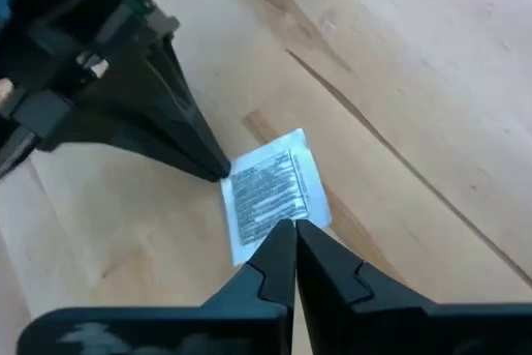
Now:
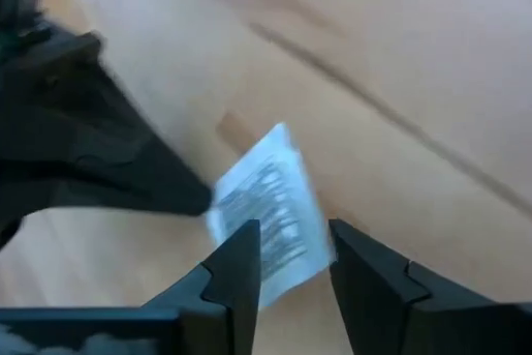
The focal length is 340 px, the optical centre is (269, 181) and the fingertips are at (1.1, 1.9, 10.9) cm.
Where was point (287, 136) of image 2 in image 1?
[304, 138]
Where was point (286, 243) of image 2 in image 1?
[291, 210]
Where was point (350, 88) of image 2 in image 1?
[356, 116]
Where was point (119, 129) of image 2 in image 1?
[178, 98]
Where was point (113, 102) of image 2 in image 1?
[177, 75]
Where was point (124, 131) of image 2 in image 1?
[181, 101]
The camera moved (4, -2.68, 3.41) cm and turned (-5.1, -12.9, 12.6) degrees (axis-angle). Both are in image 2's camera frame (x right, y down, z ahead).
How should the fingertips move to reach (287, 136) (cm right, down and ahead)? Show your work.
Match in image 1: (304, 138)
Lens distortion: small
Corrected for the turn = (304, 138) rotated by (5.1, 12.9, -12.6) degrees = (371, 88)
Parallax in x = 371 − 287 = 84 px
Pixels from centre = 371 − 269 = 102 px
Depth = (focal length × move right − pixels from centre × move ahead) ÷ parallax = (340 × 4 − 102 × 3.41) ÷ 84 = (1360 − 347.82) ÷ 84 = 1012.18 ÷ 84 = 12.0 cm
Right of the camera = (x − centre x) × depth ÷ focal length = (287 − 269) × 12.0 ÷ 340 = 0.6 cm
Down from the camera = (y − centre y) × depth ÷ focal length = (136 − 181) × 12.0 ÷ 340 = -1.6 cm
From the fingertips = (right, down, depth) − fingertips = (0.6, -1.6, 12.0) − (1.1, 1.9, 10.9) = (-0.5, -3.5, 1.1) cm
Between the fingers? no
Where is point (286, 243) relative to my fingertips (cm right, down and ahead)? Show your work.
Match in image 1: (291, 210)
Lens distortion: small
Corrected for the turn = (291, 210) rotated by (5.1, 12.9, -12.6) degrees = (372, 166)
Parallax in x = 372 − 286 = 86 px
Pixels from centre = 372 − 269 = 103 px
Depth = (focal length × move right − pixels from centre × move ahead) ÷ parallax = (340 × 4 − 103 × 3.41) ÷ 86 = (1360 − 351.23) ÷ 86 = 1008.77 ÷ 86 = 11.7 cm
Right of the camera = (x − centre x) × depth ÷ focal length = (286 − 269) × 11.7 ÷ 340 = 0.6 cm
Down from the camera = (y − centre y) × depth ÷ focal length = (243 − 181) × 11.7 ÷ 340 = 2.1 cm
From the fingertips = (right, down, depth) − fingertips = (0.6, 2.1, 11.7) − (1.1, 1.9, 10.9) = (-0.5, 0.2, 0.8) cm
Between the fingers? maybe
